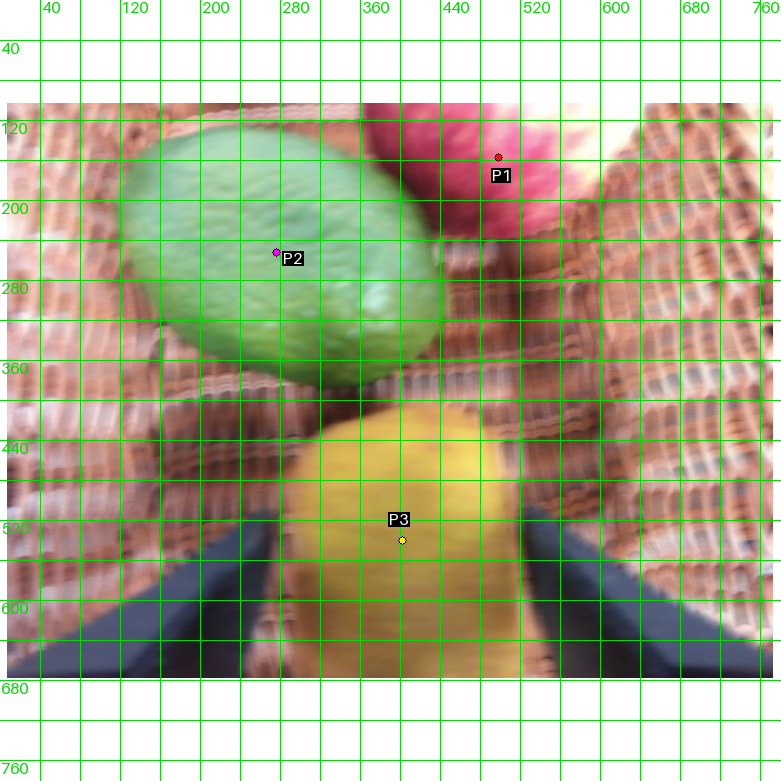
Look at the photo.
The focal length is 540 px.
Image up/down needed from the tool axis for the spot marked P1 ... up
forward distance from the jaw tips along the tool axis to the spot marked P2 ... 0.5 inches
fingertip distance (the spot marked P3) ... 0.6 inches
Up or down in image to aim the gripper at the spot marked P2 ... up
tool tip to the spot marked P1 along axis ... 1.0 inches
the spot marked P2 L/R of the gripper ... left
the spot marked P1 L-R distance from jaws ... right: 0.8 inches
